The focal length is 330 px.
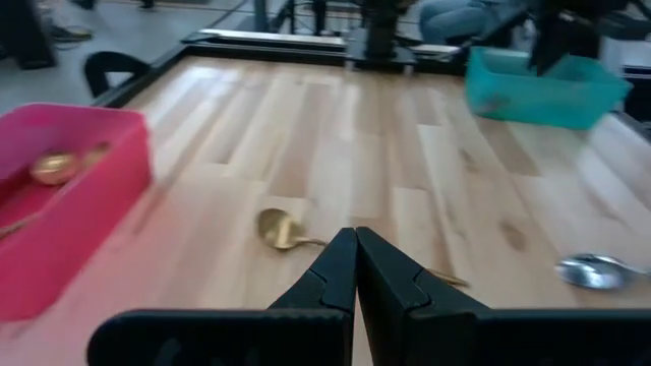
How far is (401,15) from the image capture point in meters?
0.578

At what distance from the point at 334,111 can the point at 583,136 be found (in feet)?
1.137

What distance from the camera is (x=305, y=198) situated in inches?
12.88

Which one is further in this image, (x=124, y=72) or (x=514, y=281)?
(x=124, y=72)

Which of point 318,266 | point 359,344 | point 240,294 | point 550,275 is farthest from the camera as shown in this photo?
point 550,275

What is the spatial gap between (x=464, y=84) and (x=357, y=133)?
0.877 ft

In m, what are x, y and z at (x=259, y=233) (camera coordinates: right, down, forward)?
(-0.058, 0.040, 0.281)

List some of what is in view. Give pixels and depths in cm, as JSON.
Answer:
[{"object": "gold spoon", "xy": [277, 229], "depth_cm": 27.8}]

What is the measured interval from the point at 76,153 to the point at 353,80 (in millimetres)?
404

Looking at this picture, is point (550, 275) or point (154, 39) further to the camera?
point (154, 39)

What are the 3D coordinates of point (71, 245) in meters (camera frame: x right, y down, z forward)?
(-0.186, 0.043, 0.237)

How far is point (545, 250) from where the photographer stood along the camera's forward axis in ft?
0.940

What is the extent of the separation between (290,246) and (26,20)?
349.4cm

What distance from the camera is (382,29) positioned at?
0.582 metres

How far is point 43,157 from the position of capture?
323 millimetres

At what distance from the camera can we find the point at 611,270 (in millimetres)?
264

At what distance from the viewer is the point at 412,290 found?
0.064 meters

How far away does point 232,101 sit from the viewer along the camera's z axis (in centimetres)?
48.4
